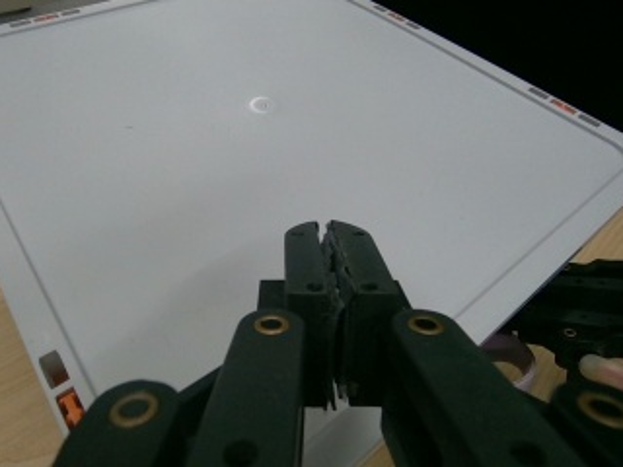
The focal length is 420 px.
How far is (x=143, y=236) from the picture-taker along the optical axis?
0.134m

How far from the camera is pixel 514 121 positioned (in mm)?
202

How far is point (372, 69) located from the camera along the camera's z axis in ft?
0.717

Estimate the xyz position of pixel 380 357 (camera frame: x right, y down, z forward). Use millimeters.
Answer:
(12, 22, 78)

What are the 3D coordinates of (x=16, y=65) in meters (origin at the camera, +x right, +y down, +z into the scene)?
(-0.137, -0.078, 0.185)

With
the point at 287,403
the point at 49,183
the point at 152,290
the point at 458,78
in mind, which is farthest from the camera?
the point at 458,78

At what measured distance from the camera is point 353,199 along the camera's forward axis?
15.8 centimetres

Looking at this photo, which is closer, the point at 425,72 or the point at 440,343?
the point at 440,343

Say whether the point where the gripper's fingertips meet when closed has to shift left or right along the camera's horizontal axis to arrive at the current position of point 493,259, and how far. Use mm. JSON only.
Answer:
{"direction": "right", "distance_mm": 60}

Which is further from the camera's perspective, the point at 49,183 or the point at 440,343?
the point at 49,183

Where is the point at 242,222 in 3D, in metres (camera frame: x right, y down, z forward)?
(-0.024, -0.004, 0.144)

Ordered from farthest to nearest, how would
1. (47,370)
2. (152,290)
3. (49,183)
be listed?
(49,183) > (152,290) > (47,370)

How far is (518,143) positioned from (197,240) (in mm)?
146

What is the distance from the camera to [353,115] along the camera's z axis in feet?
0.627

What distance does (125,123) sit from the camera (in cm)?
16.9

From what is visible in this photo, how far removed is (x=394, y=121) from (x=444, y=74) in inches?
2.12

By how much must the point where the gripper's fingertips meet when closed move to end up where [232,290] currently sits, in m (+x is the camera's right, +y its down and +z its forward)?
(-0.025, 0.010, 0.012)

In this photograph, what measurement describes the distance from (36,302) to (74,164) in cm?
6.0

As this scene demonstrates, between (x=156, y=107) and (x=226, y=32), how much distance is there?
0.252 feet

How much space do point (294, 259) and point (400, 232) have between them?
0.237ft

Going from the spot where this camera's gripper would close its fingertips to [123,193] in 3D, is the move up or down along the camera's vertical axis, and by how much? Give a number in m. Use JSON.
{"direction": "up", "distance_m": 0.022}

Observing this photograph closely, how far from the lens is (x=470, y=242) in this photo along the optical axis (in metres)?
0.151

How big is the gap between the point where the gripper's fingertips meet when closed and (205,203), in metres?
0.054

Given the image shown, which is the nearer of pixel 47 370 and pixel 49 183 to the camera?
pixel 47 370

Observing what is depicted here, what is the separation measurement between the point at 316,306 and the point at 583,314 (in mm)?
213

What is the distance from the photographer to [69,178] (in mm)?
146

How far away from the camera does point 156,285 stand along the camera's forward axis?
0.124 metres
